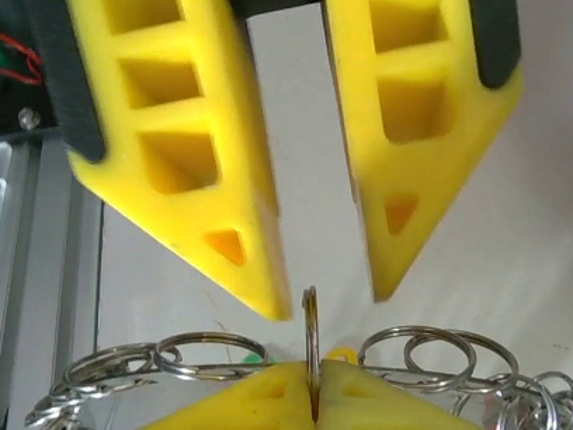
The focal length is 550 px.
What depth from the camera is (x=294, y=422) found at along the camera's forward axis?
7.1cm

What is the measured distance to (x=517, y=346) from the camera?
0.266m

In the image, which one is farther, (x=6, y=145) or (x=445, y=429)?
(x=6, y=145)

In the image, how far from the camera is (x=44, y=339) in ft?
0.966

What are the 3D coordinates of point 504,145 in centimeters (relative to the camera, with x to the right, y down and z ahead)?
(13.1, -4.2, 32.4)

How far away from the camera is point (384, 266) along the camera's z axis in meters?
0.082

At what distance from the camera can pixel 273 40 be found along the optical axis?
0.388m

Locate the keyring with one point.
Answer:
[437,356]

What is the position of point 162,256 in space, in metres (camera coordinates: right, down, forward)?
(-0.069, 0.023, 0.311)

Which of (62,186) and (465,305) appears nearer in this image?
(465,305)

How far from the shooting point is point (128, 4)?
0.083m

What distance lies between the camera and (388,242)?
82 millimetres

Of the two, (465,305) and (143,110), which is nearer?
(143,110)

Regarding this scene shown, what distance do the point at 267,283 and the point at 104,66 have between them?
1.57 inches

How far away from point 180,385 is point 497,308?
0.533 ft

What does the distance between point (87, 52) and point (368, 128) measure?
1.66 inches

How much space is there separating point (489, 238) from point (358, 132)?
9.41 inches

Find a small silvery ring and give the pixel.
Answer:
(311, 328)

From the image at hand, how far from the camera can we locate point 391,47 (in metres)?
0.085
